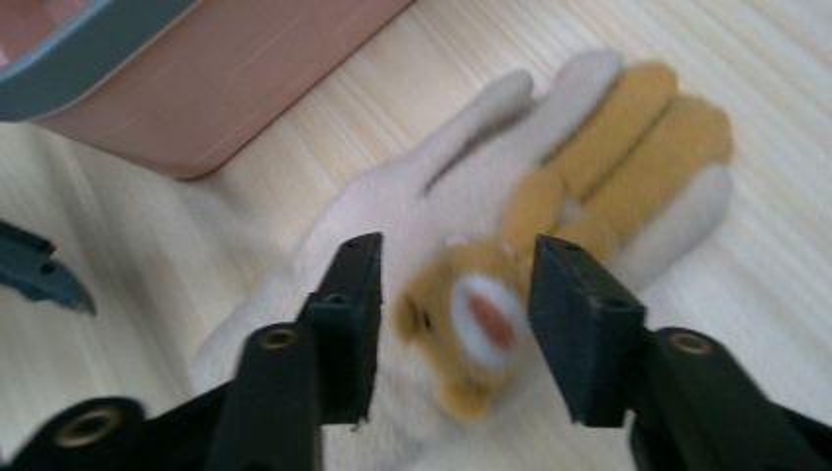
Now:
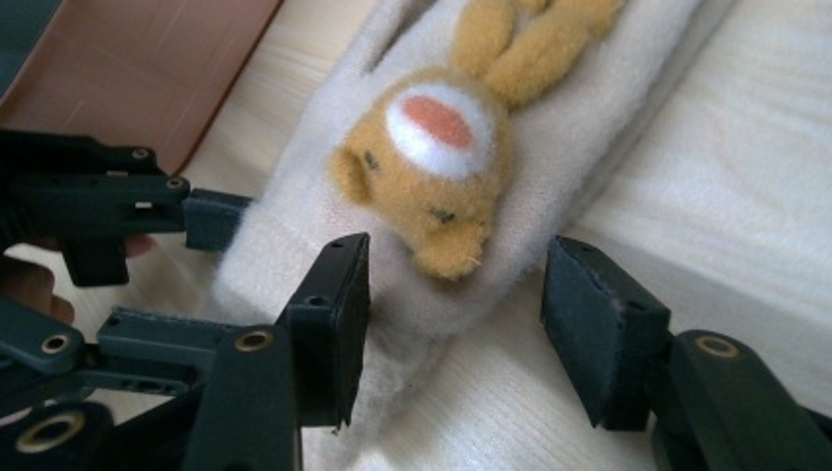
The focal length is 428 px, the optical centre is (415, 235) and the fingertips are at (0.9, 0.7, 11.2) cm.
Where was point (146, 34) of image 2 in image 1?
[232, 55]
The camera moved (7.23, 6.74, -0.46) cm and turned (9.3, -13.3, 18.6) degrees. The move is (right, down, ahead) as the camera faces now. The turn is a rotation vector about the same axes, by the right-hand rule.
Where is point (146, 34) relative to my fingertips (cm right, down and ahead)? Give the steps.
Same point in image 1: (232, 55)
Lens distortion: small
With the camera's turn undone = (232, 55) rotated by (-9.3, 13.3, -18.6) degrees = (313, 185)
Shift in x = 313 − 146 = 167 px
Pixels from centre = 313 − 415 = -102 px
Depth = (focal length × move right − pixels from centre × move ahead) / shift = (428 × 7.23 − (-102) × (-0.46)) / 167 = (3094.44 − 46.92) / 167 = 3047.52 / 167 = 18.2 cm
Right of the camera ≈ -11.6 cm
Down from the camera ≈ -8.7 cm
From the fingertips = (right, down, depth) − fingertips = (-11.6, -8.7, 18.2) − (0.9, 0.7, 11.2) = (-12.5, -9.4, 7.0) cm
Between the fingers? no
